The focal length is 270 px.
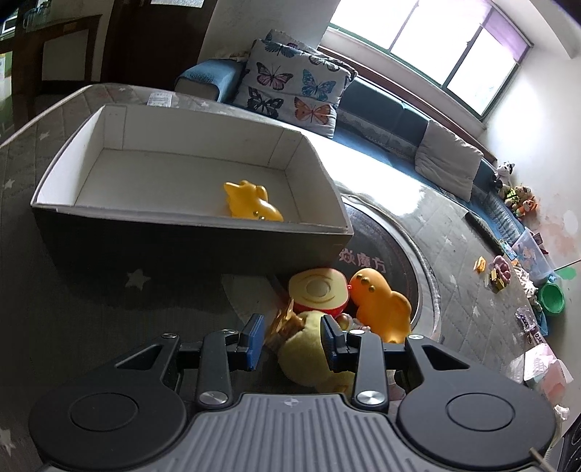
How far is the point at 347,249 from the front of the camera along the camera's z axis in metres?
0.345

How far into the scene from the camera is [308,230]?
0.717 feet

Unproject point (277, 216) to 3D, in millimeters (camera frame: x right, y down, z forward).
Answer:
(-15, -38, 264)

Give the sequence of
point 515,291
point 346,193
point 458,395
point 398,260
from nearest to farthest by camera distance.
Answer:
point 458,395 → point 398,260 → point 346,193 → point 515,291

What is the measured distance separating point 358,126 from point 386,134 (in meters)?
0.224

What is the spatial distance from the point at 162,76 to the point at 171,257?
7.209ft

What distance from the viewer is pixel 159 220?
167 millimetres

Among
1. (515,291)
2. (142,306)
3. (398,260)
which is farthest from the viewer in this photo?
(515,291)

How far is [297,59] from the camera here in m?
1.243

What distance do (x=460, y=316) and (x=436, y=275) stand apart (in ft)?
0.256

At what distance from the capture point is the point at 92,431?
0.037 m

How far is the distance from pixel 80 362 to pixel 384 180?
1.893ft

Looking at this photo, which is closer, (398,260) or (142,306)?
(142,306)

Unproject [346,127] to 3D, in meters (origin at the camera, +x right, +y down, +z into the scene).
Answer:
(0.370, -0.875, 1.687)

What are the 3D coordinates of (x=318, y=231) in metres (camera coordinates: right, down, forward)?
(0.021, -0.020, 0.223)

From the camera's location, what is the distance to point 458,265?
0.442 meters

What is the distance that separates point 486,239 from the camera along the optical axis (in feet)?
1.980

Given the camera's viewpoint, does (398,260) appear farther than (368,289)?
Yes

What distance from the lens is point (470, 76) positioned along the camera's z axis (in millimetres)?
1934

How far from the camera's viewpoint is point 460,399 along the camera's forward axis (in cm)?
5.2

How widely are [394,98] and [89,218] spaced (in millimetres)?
2013

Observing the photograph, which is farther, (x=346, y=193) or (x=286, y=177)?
(x=346, y=193)

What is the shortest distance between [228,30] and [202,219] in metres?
1.904
